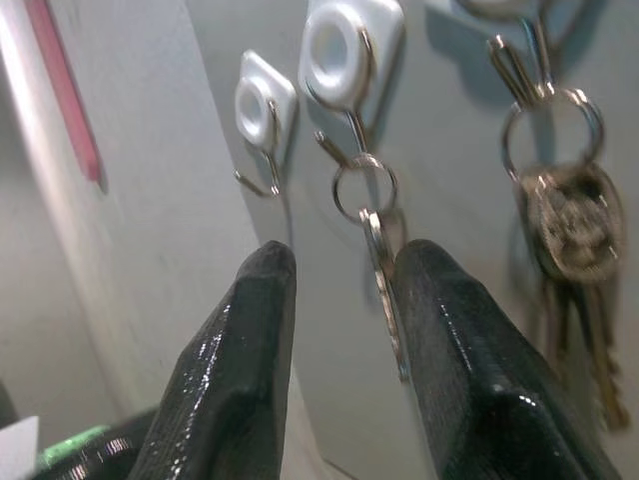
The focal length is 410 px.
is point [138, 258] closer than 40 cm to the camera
nope

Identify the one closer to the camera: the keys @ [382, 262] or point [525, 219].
point [525, 219]

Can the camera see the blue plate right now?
nope

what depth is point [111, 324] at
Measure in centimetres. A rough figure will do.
95 cm

